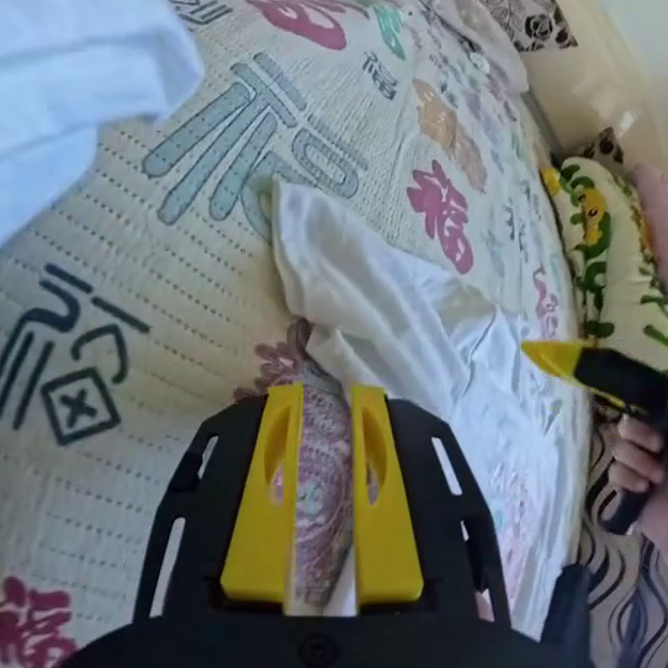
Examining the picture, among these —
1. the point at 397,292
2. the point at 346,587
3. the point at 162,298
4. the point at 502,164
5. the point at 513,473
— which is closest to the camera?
the point at 162,298

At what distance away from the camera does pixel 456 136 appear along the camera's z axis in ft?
1.519

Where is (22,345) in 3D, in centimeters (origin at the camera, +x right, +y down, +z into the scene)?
(-12.2, 0.0, 10.3)

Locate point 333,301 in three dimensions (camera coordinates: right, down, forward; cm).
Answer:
(0.0, -2.0, 21.0)

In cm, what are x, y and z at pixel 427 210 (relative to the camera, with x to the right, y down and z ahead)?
(9.3, -12.6, 33.5)

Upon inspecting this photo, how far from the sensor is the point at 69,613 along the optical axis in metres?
0.086

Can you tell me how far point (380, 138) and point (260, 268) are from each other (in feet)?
0.696

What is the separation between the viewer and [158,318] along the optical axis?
0.477ft

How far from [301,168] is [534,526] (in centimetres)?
53.8

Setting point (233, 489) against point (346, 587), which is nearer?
point (233, 489)

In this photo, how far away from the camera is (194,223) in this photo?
0.166 metres

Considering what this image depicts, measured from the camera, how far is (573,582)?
0.562m

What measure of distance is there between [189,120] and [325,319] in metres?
0.144

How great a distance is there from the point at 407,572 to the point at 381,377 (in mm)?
172

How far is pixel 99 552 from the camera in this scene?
104 mm

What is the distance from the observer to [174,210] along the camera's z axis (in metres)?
0.159

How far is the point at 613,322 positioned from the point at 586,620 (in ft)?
2.838

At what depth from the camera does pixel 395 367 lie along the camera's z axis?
0.231 m

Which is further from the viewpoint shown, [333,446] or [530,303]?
[530,303]

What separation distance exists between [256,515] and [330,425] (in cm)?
13.4

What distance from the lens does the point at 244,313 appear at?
0.586 ft

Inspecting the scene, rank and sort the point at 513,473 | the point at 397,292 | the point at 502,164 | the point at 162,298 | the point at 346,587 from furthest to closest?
1. the point at 502,164
2. the point at 513,473
3. the point at 397,292
4. the point at 346,587
5. the point at 162,298

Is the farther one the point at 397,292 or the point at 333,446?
the point at 397,292
